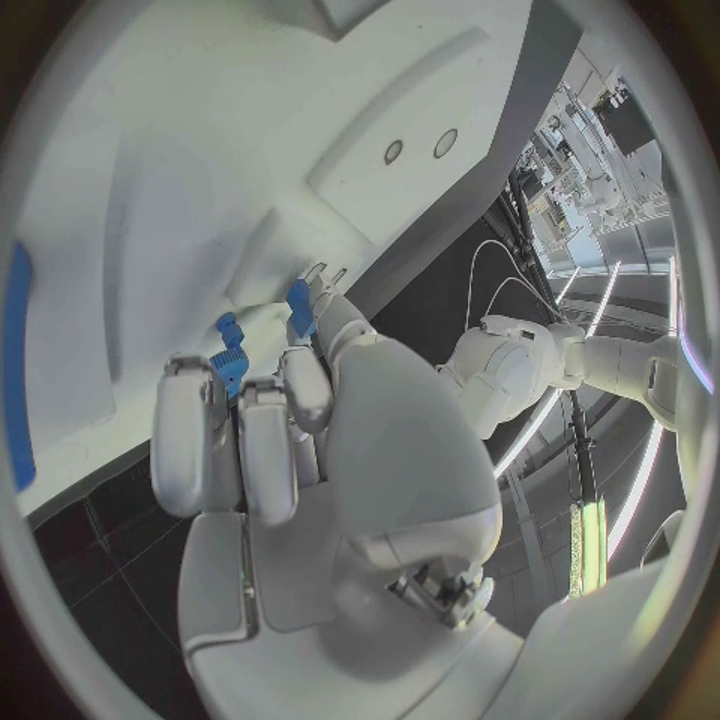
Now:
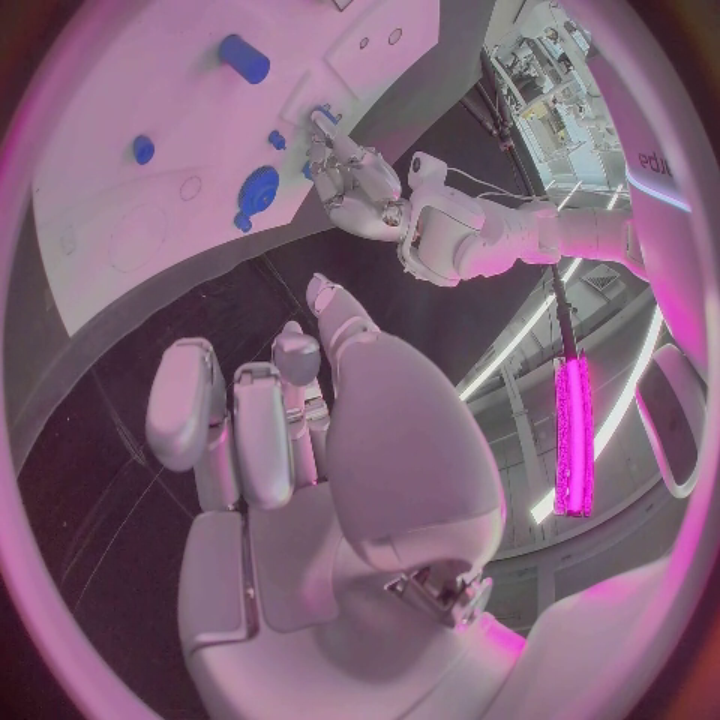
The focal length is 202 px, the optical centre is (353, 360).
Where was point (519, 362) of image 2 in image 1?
[524, 460]
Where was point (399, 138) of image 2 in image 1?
[417, 263]
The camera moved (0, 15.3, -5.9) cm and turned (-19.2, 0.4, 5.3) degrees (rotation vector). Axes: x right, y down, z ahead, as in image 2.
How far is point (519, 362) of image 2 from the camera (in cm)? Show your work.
In image 1: (524, 460)
Lens distortion: too large to triangulate
Depth by eye ~ 262.7 cm
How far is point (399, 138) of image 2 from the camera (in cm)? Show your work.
In image 1: (417, 263)
Lens distortion: too large to triangulate
Depth by eye ~ 42.7 cm
